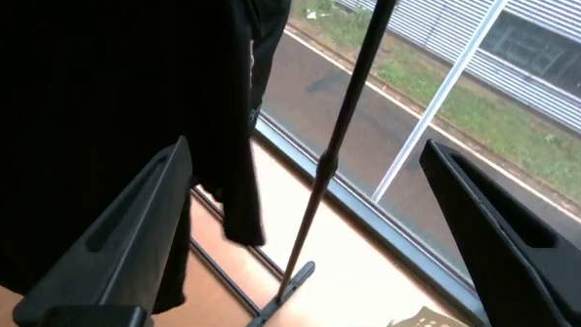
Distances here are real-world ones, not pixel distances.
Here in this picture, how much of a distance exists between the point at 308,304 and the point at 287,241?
0.248m

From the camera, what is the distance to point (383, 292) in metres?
1.182

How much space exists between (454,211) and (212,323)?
1.131 meters

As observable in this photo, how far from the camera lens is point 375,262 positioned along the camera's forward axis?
1.248 m

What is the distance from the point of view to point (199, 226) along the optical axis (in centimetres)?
125.8

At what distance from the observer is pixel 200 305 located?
3.560 ft

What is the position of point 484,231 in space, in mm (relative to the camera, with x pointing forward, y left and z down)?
(94, -58, 21)

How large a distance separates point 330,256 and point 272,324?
0.334 metres

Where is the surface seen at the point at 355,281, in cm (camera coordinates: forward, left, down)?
(119.3, -24.9, 45.2)

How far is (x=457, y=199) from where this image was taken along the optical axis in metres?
0.105

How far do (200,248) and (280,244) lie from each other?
31.3 centimetres

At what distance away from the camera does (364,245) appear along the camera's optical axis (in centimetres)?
128.5

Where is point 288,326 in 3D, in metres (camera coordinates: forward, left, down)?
(1.076, 0.007, 0.567)

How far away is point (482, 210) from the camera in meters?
0.090

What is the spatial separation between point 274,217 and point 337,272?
334 millimetres

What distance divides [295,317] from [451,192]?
1123mm

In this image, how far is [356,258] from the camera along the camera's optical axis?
1249mm

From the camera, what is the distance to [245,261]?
1.199m
